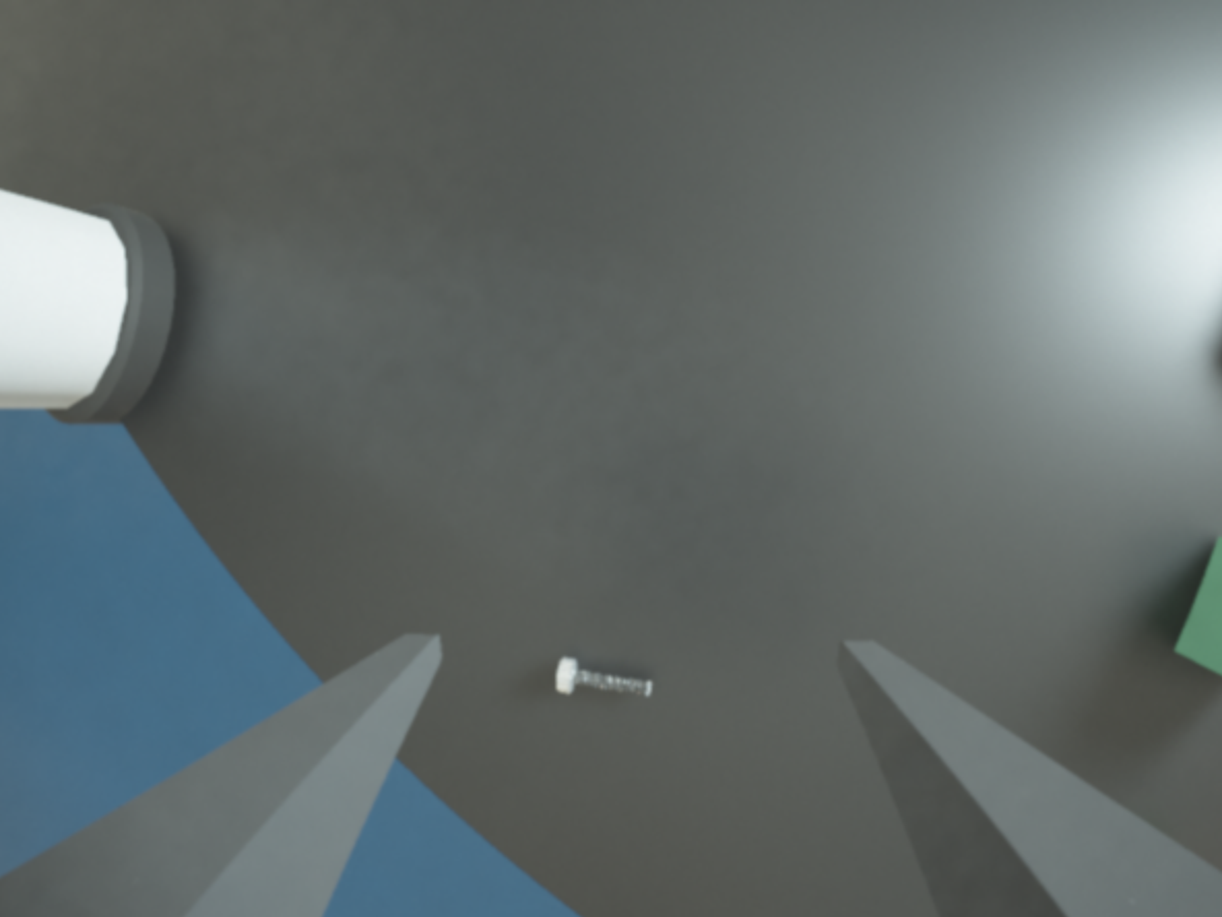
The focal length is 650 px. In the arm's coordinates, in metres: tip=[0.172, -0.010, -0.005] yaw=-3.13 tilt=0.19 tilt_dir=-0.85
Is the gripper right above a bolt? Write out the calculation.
Bolt: at (595, 680)
Where the gripper would land: (670, 578)
Offset right in the picture ≈ -0.020 m
Offset up in the picture ≈ -0.029 m
Picture right, in the arm's axes = (cos(yaw), sin(yaw)) = (cos(-3.13), sin(-3.13)) = (-1.000, -0.012)
Picture up, in the arm's axes = (-sin(yaw), cos(yaw)) = (0.012, -1.000)
Move = offset right × picture right + offset up × picture up = -0.020 × (-1.000, -0.012) + (-0.029) × (0.012, -1.000) = (0.020, 0.029) m
New position = tip + move = (0.172, -0.010) + (0.020, 0.029) = (0.192, 0.019) m
Distance to move = √(0.020² + 0.029²) = 0.035 m
Lined up (within 0.02 m)? 0.035 ≥ 0.02, so no
